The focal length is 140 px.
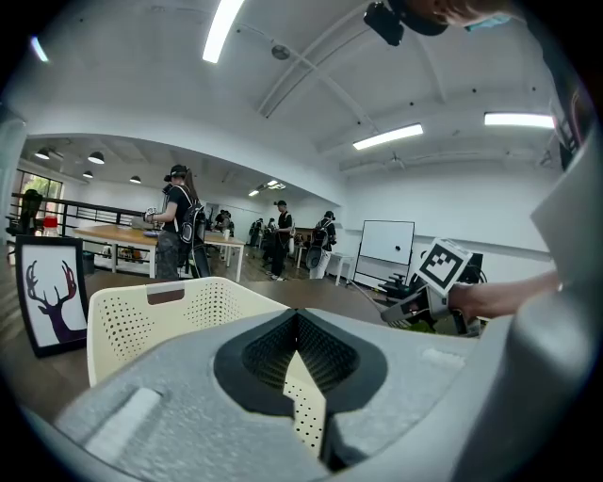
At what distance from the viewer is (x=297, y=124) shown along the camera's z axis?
2.633 meters

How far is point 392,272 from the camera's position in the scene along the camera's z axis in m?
2.862

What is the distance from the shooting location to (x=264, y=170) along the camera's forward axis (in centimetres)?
258.2

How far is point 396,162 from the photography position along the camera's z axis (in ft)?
8.407

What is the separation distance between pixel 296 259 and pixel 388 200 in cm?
357.1

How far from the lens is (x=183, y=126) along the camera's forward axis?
1.612 m

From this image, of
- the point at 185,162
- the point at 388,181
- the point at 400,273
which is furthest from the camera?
the point at 185,162

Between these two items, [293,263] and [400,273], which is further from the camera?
[293,263]

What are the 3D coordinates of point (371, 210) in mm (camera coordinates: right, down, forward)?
(1916, -737, 3415)

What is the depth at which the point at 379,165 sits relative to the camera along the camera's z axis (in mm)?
2996

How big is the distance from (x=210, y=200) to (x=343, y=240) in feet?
15.306

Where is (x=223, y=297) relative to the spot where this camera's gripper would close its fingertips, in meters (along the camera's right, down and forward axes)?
(-0.173, 0.077, 0.176)

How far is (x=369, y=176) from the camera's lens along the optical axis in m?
3.488

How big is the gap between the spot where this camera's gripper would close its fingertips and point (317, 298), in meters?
0.575

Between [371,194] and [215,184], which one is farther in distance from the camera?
[215,184]

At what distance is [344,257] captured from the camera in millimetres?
3385

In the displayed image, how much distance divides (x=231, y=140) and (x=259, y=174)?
837 millimetres

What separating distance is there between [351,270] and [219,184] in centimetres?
523.1

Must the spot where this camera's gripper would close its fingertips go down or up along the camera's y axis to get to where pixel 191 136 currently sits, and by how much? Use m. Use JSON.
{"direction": "up", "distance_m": 1.754}

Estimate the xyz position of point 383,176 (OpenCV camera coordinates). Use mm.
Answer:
(2225, -1611, 3185)

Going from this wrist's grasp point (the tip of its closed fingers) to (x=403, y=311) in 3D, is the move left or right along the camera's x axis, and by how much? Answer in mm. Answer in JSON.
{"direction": "right", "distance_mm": 182}

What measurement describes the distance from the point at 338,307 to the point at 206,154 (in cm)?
280.9

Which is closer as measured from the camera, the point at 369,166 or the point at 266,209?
the point at 369,166

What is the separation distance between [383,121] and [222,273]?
14.109ft

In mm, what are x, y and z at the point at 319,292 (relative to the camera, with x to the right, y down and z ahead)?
(117, 282, 718)

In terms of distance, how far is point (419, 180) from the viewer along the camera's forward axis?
2.523 meters

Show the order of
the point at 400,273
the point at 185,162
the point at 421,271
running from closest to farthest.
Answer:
the point at 421,271, the point at 400,273, the point at 185,162
